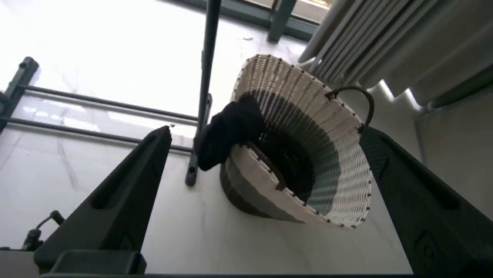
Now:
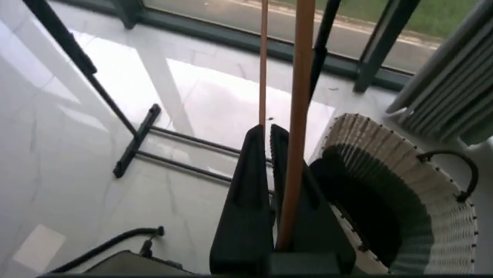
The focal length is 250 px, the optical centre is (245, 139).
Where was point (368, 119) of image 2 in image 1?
[280, 60]
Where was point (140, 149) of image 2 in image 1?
[14, 116]
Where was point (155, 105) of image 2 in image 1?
[29, 58]
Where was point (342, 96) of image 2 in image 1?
[256, 46]
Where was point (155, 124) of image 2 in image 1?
[32, 84]
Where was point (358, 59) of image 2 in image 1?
[270, 7]
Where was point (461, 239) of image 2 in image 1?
[362, 166]
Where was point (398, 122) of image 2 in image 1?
[309, 71]
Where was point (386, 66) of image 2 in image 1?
[295, 14]
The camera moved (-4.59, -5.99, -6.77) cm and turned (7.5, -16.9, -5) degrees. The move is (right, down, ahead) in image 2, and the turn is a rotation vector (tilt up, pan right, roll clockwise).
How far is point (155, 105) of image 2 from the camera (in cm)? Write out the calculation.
Match in image 1: (29, 58)
Lens distortion: small
Corrected for the turn = (29, 58) rotated by (-7.5, 16.9, 5) degrees = (143, 91)
Shift in y = 91 - 105 = -14 px
Pixels from centre = 91 - 139 = -48 px
Depth = (focal length * move down - pixels from centre * move ahead) / shift = (250 * (-5.99) - (-48) * (-6.77)) / (-14) = (-1497.5 - 324.96) / (-14) = -1822.46 / (-14) = 130.2 cm
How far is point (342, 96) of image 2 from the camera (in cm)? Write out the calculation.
Match in image 1: (256, 46)
Lens distortion: small
Corrected for the turn = (256, 46) rotated by (-7.5, 16.9, 5) degrees = (338, 82)
Shift in y = 82 - 96 = -14 px
Pixels from centre = 82 - 139 = -57 px
Depth = (focal length * move down - pixels from centre * move ahead) / shift = (250 * (-5.99) - (-57) * (-6.77)) / (-14) = (-1497.5 - 385.89) / (-14) = -1883.39 / (-14) = 134.5 cm
